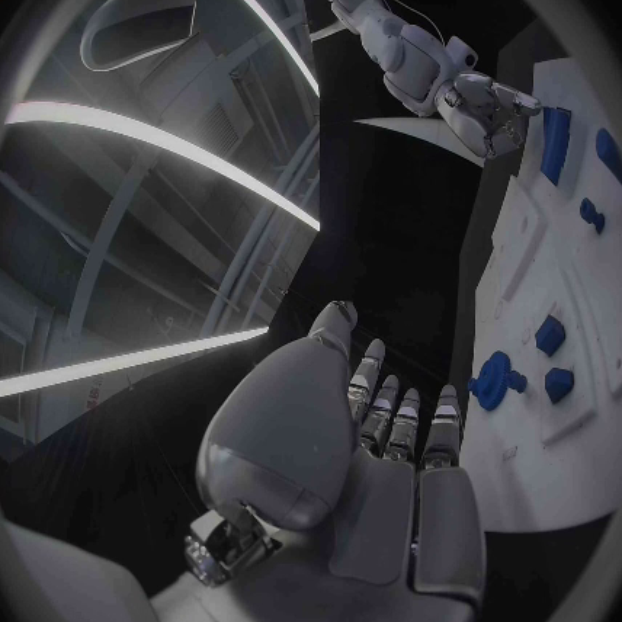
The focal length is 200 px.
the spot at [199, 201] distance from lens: 2007 millimetres
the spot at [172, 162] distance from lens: 1611 millimetres
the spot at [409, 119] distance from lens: 884 millimetres
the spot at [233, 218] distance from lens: 2442 millimetres
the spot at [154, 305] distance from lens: 1901 millimetres
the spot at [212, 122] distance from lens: 1818 millimetres
